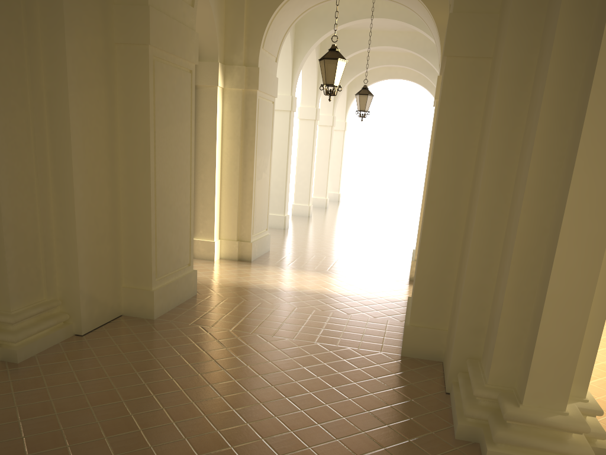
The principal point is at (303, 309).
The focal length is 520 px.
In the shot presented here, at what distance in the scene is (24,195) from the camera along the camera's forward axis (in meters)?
5.79

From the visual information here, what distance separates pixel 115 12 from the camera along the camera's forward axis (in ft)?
20.9

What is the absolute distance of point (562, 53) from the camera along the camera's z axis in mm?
4020

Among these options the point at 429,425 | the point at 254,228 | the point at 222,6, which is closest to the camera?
the point at 429,425

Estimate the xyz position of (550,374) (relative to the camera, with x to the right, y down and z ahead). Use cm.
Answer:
(208, 54, 437)

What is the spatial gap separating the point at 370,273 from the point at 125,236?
5724 mm

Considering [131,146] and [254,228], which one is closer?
[131,146]

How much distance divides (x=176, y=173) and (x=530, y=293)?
17.2ft

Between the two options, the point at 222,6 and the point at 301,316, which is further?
the point at 222,6

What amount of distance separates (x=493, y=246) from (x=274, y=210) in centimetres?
1195

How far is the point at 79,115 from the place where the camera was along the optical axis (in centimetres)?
601

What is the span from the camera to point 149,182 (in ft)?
22.7

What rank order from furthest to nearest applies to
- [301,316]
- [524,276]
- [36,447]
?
1. [301,316]
2. [524,276]
3. [36,447]

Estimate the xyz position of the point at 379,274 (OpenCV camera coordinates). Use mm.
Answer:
(1681, -794, 11365)

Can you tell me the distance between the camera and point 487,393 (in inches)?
187

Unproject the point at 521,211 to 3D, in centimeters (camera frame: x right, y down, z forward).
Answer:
(185, -84, 439)

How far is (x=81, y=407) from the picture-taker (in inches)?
193

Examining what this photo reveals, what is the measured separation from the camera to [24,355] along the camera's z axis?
5799 millimetres

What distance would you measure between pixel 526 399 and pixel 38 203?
560 cm

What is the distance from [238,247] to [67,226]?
18.2 feet

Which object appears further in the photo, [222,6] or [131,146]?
[222,6]

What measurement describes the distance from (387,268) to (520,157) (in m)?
7.30

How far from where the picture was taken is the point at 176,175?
762 cm
